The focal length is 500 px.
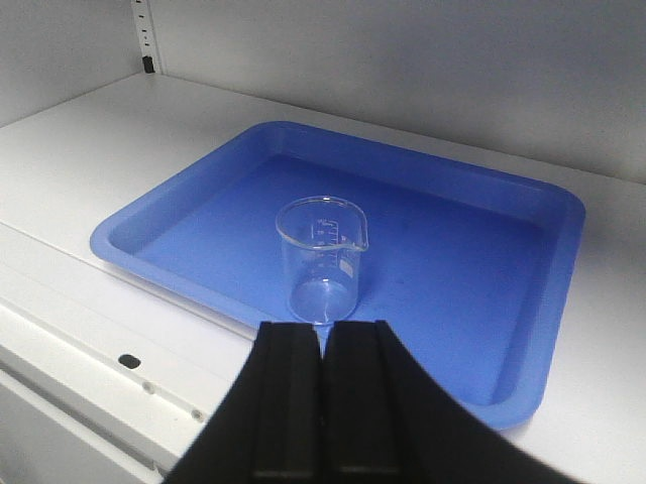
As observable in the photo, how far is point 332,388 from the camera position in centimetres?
8.6

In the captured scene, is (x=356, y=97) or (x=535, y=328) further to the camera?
(x=356, y=97)

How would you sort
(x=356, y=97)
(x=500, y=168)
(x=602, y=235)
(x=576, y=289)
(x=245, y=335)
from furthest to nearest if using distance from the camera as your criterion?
(x=356, y=97) > (x=500, y=168) > (x=602, y=235) > (x=576, y=289) > (x=245, y=335)

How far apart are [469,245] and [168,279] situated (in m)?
0.25

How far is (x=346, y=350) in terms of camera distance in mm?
97

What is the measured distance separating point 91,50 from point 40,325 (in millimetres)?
462

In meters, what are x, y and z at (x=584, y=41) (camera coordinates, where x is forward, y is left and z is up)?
(0.467, -0.242, 0.169)

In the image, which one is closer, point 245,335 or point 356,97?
point 245,335

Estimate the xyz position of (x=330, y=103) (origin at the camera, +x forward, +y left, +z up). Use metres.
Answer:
(0.640, -0.010, 0.155)

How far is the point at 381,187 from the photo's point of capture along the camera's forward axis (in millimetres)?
496

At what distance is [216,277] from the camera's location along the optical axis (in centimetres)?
39.1

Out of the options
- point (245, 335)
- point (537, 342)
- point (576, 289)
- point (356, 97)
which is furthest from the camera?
point (356, 97)

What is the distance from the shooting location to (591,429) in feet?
0.99

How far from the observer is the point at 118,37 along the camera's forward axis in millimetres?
715

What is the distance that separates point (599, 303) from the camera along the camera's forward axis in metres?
0.38

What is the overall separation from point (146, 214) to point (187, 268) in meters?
0.06

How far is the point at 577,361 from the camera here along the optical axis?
13.37 inches

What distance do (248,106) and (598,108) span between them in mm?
407

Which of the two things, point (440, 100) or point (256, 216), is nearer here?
point (256, 216)

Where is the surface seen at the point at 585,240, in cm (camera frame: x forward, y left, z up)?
(44.1, -23.0, -1.4)

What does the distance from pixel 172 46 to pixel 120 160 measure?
255mm

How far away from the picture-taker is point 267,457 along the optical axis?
7.1cm

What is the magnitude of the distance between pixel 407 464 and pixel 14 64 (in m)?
0.69
